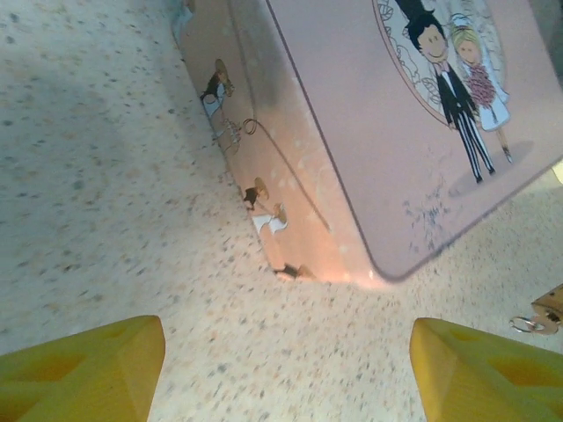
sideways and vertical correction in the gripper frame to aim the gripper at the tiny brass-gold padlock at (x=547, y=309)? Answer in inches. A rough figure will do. You'd move 6 in to the right and 3 in down.
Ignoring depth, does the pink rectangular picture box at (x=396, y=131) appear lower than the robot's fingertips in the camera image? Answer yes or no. No.
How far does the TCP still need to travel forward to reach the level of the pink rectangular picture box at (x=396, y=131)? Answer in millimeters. Something like 86 mm.
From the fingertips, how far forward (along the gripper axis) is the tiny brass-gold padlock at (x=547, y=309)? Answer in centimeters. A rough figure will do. Something like 9 cm.
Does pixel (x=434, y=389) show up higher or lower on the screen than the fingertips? In the 2D image, pixel (x=434, y=389) appears lower than the fingertips.
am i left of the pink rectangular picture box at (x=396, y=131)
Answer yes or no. Yes.
